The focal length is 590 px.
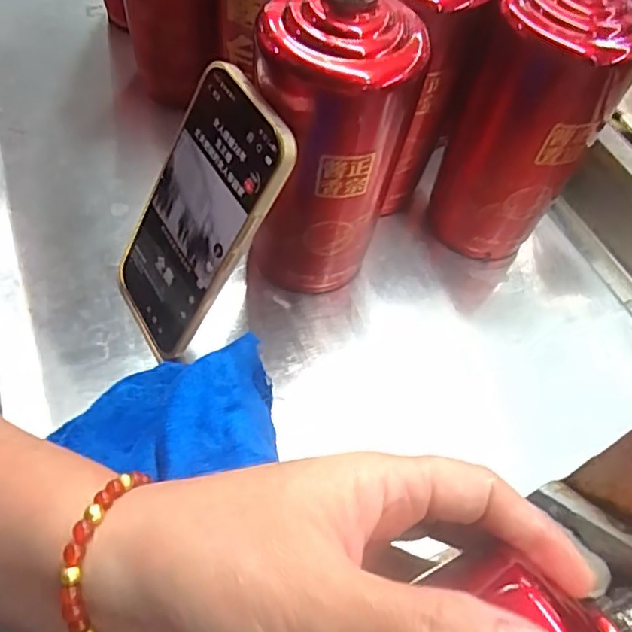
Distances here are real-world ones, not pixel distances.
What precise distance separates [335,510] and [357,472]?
0.052 ft

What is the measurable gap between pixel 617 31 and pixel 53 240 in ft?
1.169

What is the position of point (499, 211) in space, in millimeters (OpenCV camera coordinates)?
(118, -68, 375)

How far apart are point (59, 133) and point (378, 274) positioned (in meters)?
0.263

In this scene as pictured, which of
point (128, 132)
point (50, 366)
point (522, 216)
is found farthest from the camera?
point (128, 132)

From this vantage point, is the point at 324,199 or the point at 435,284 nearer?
the point at 324,199

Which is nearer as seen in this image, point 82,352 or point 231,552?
point 231,552

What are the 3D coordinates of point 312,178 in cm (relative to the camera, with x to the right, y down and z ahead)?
(-0.2, -7.1, 30.1)

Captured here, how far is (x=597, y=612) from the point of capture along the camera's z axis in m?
0.199

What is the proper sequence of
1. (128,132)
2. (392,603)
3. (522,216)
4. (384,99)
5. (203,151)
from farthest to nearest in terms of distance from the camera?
(128,132) → (522,216) → (203,151) → (384,99) → (392,603)

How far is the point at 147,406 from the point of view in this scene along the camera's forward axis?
11.96 inches

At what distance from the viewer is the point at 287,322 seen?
380 mm

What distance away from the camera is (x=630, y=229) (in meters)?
0.478

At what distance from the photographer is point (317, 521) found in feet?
0.580

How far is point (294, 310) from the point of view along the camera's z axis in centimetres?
38.4

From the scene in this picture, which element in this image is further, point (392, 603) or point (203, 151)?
point (203, 151)

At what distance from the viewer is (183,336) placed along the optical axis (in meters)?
0.340

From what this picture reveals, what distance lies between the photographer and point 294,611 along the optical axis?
0.530 ft

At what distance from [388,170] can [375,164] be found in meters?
0.024

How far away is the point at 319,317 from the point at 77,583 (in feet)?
0.758

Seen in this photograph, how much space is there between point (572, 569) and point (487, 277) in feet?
0.814

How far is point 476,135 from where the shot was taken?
1.209 ft

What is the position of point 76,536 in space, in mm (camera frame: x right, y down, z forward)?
(-71, 65, 179)
